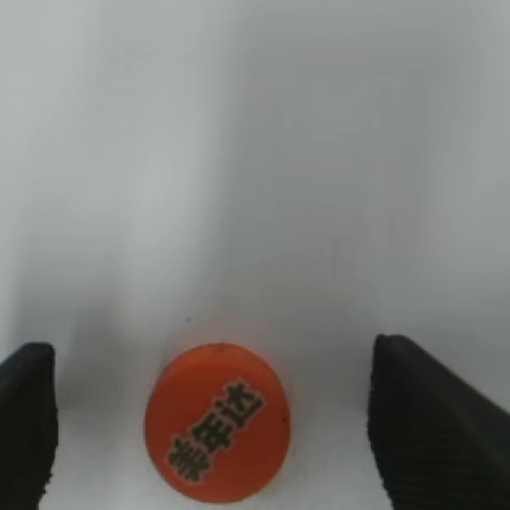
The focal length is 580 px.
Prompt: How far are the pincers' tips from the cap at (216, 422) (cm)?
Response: 1.3 centimeters.

